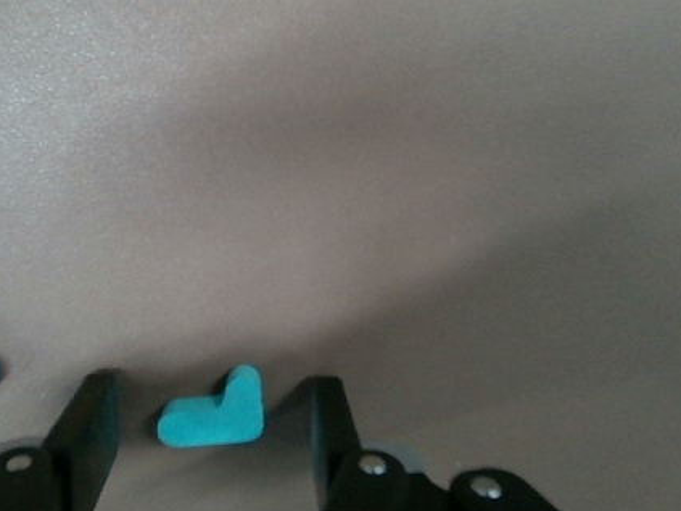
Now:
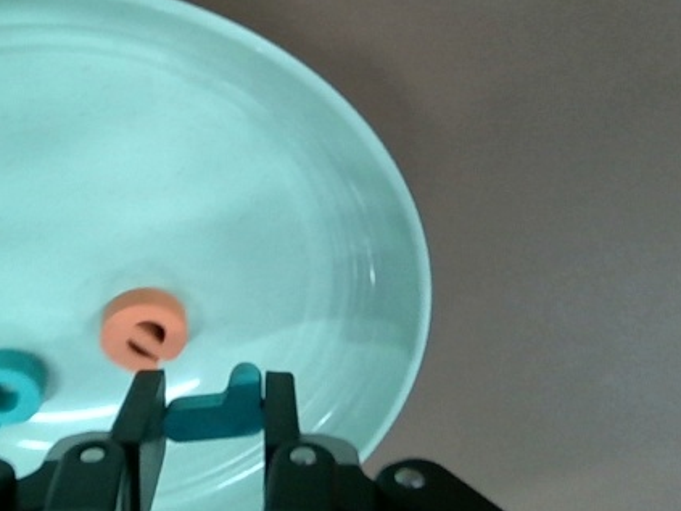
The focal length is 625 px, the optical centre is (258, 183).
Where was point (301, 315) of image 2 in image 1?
out of view
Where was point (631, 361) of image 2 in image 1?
out of view
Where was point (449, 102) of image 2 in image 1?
out of view
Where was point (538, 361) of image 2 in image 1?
out of view
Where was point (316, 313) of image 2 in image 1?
out of view
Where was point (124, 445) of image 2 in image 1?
on the gripper
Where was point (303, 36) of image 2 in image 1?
out of view
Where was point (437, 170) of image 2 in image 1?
out of view
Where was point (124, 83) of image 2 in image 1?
out of view
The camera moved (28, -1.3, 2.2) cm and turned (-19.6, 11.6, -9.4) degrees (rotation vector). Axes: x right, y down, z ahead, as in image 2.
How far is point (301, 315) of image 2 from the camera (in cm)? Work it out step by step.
In image 1: out of view, so can't triangulate
Estimated depth ≈ 19.1 cm
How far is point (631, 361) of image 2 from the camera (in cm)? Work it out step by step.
In image 1: out of view, so can't triangulate
Estimated depth ≈ 22.8 cm
